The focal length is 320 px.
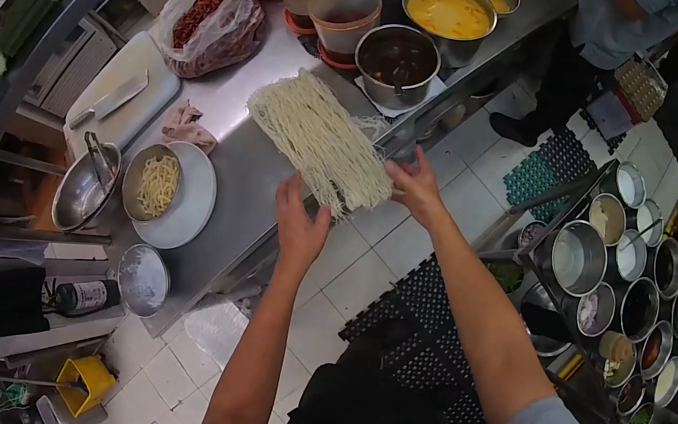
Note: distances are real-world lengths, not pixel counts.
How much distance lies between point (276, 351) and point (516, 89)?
1.636m

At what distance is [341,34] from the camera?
1.819 feet

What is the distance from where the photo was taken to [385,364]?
1.282 m

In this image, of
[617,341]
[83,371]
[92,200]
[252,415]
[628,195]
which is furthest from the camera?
[83,371]

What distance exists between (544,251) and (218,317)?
1.070 metres

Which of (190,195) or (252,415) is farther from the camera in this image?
(190,195)

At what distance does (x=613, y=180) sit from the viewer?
58.4 centimetres

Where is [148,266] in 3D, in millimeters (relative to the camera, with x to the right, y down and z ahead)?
(-448, 117, 648)

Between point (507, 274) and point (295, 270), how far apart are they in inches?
38.40

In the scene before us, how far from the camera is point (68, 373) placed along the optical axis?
1151 millimetres

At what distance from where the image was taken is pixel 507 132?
139.0 cm

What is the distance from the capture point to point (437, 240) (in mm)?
487

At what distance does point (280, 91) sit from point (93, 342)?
1862mm

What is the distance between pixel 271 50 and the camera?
694 millimetres

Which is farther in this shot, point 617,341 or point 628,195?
point 628,195

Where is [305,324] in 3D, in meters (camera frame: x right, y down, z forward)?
(-0.158, 0.516, 1.406)

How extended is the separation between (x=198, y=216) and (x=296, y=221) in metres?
0.225

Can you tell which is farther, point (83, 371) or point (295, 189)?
point (83, 371)

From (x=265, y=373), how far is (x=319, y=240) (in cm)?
21.8

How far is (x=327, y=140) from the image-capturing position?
0.610 m

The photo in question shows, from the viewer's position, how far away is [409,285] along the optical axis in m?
1.374

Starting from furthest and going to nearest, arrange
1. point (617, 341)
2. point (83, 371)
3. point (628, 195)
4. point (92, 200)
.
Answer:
1. point (83, 371)
2. point (92, 200)
3. point (628, 195)
4. point (617, 341)

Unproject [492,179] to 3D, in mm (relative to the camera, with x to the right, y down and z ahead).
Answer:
(718, -166, 1375)
